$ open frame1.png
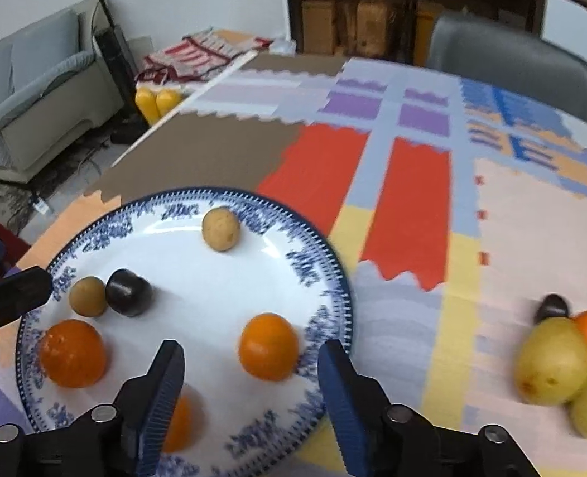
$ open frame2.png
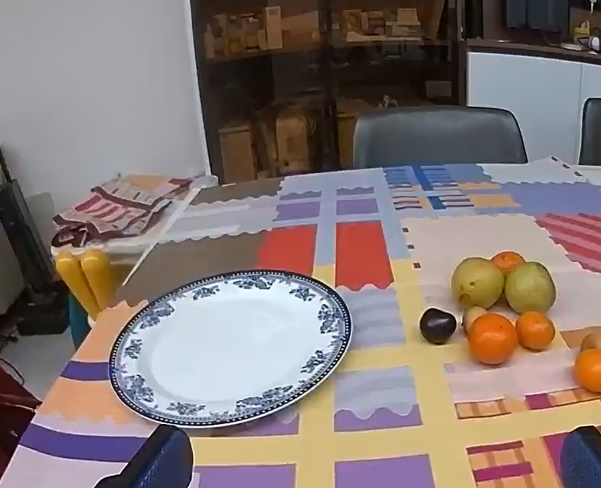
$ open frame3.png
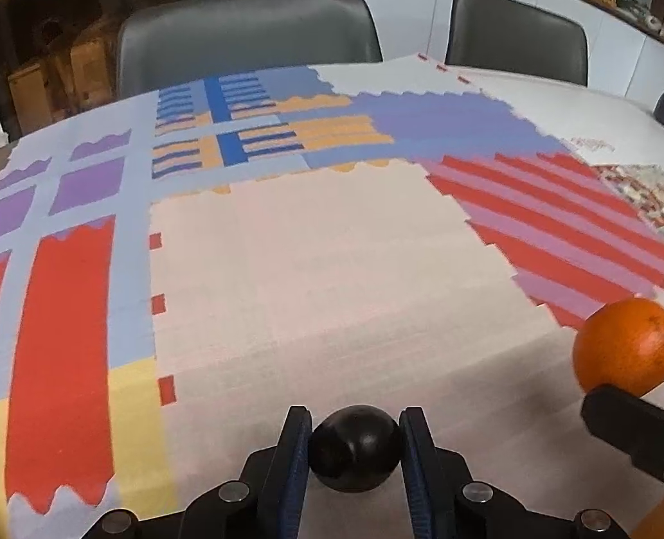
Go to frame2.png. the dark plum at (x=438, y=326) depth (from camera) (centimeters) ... 35
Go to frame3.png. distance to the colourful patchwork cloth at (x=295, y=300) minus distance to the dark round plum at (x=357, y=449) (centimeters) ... 9
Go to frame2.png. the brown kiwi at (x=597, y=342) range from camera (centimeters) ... 29
